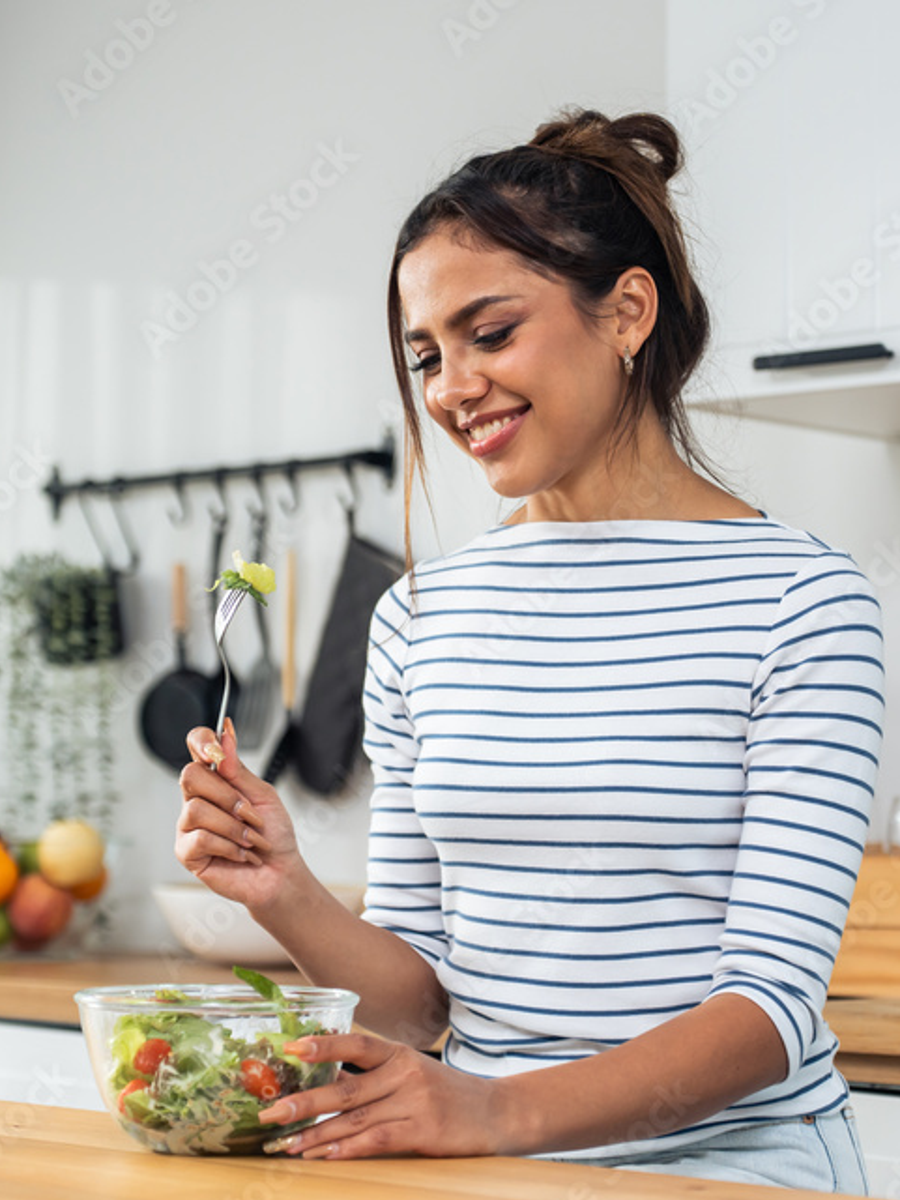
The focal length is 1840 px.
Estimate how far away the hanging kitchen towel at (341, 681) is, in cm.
266.6
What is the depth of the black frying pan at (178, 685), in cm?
289.3
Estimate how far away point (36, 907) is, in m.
2.756
